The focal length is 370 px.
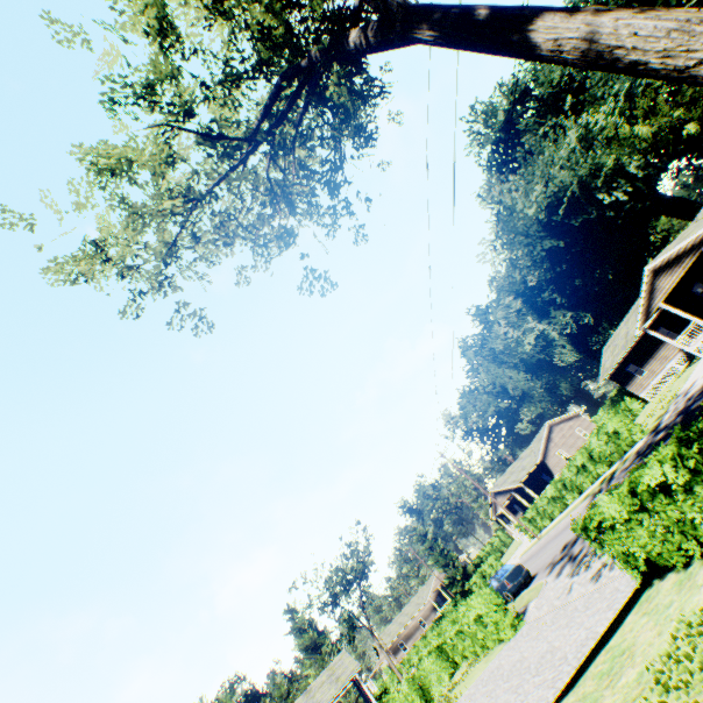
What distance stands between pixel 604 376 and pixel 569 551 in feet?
88.9

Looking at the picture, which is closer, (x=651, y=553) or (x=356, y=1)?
(x=356, y=1)

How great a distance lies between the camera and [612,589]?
10604 mm

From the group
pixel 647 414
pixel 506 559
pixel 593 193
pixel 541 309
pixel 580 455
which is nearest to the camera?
pixel 580 455

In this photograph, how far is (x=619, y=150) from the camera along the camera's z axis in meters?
42.9

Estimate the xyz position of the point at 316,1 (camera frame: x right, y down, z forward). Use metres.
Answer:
(-0.63, -6.08, 6.55)

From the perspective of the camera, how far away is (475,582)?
174ft

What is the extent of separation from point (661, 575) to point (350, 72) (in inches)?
613

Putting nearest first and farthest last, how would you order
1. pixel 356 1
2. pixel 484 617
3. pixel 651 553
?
pixel 356 1 → pixel 651 553 → pixel 484 617

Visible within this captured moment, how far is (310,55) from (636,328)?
34.0 meters

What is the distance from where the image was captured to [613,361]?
3944 cm

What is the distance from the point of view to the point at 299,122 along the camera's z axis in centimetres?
1320

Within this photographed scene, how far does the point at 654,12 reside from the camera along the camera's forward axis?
12.4ft

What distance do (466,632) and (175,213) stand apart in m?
23.4

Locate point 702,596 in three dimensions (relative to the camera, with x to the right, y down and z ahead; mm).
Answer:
(6389, 4473, 6846)

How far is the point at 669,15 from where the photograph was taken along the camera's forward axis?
3.68 m

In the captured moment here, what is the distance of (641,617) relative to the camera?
8238 millimetres

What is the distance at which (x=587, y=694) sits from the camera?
24.0 ft

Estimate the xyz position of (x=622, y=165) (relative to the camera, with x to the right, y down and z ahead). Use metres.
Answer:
(28.45, -19.54, 40.00)

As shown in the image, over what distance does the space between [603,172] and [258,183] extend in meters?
44.6

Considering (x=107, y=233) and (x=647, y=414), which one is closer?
(x=107, y=233)

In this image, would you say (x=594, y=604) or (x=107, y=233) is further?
(x=594, y=604)

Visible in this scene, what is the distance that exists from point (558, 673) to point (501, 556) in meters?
66.7
